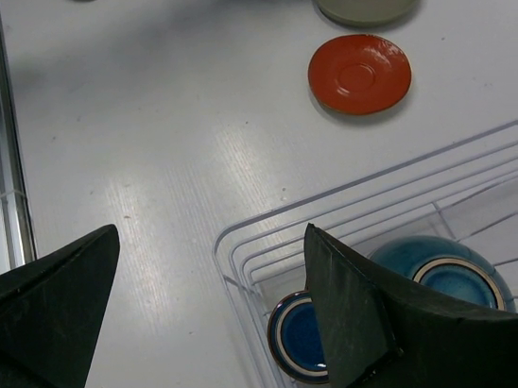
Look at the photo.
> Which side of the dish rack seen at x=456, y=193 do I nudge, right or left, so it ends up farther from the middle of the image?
left
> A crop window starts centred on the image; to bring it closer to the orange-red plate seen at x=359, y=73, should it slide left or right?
right
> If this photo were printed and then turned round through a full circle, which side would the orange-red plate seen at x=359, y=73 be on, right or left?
right
